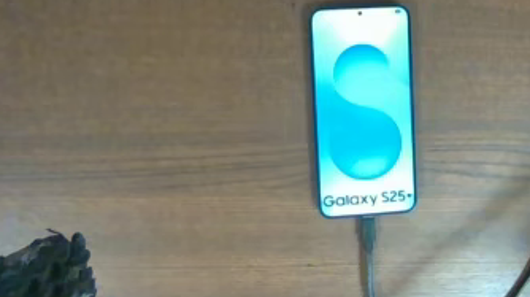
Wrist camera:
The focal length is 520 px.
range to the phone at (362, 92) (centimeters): 38.8
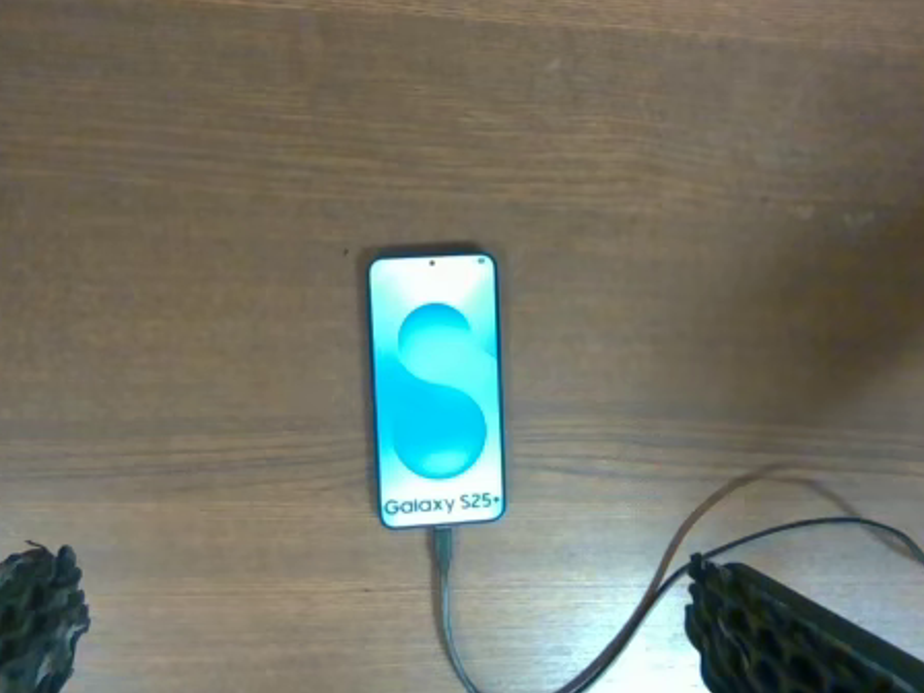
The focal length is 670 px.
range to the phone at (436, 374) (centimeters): 38.9
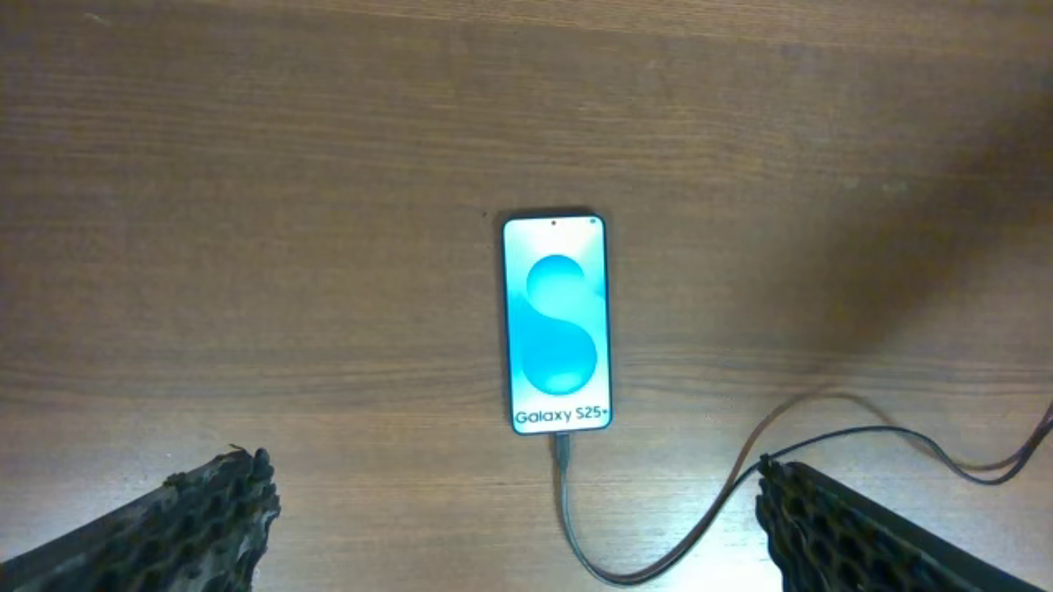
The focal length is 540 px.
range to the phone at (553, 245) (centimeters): 38.5
